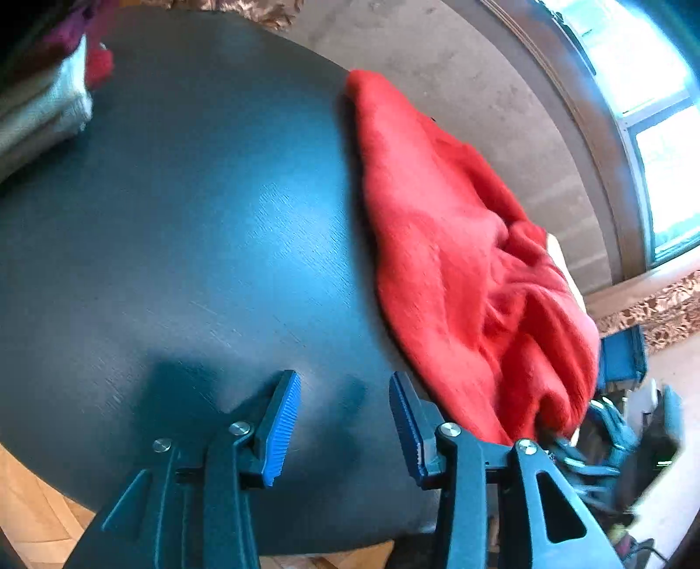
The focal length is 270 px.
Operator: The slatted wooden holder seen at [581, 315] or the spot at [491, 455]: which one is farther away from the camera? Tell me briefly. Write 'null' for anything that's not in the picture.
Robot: null
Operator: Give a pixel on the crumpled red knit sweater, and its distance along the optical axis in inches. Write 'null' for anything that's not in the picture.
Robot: [459, 263], 6.5 inches
